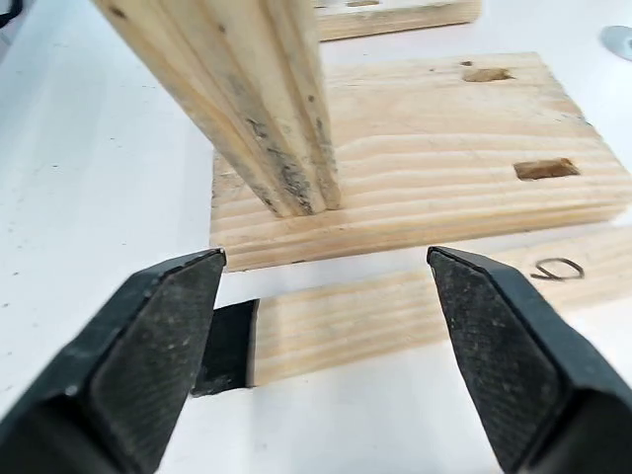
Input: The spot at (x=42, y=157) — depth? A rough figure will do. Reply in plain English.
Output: Its depth is about 20 cm.
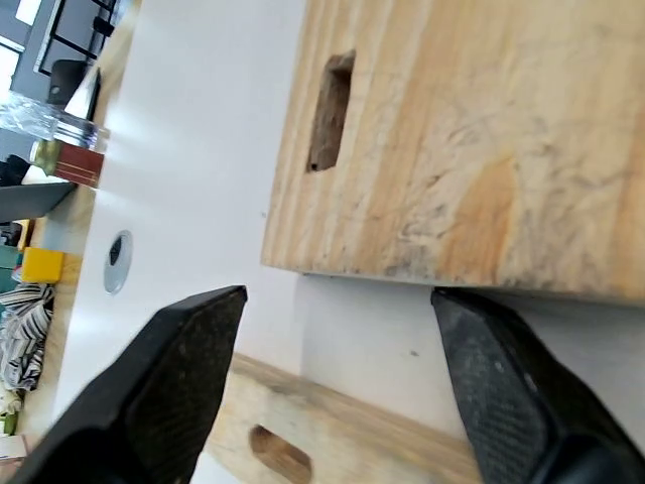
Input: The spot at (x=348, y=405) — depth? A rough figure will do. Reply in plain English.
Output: Its depth is about 10 cm.
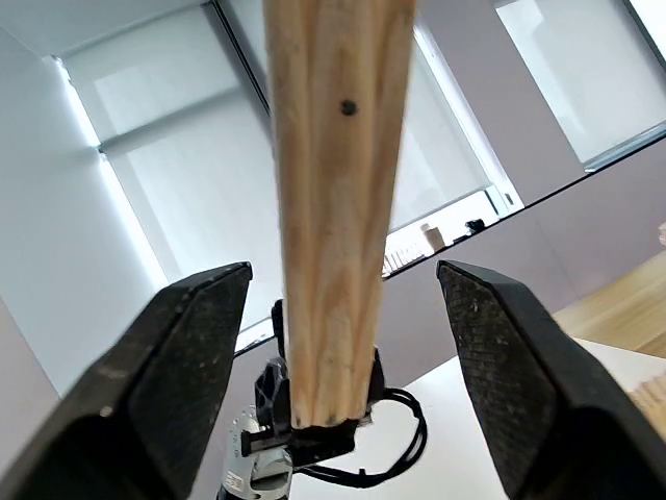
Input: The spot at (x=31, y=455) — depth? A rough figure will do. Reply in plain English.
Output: Its depth is about 4 cm.
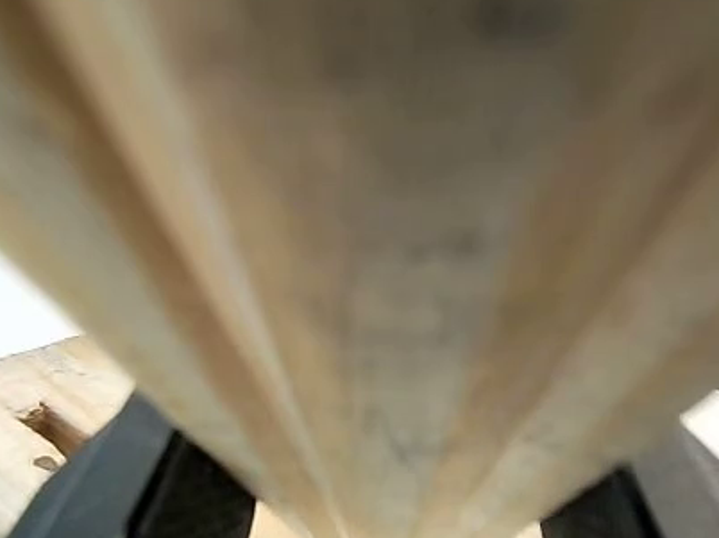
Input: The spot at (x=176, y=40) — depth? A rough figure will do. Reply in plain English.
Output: Its depth is about 4 cm.
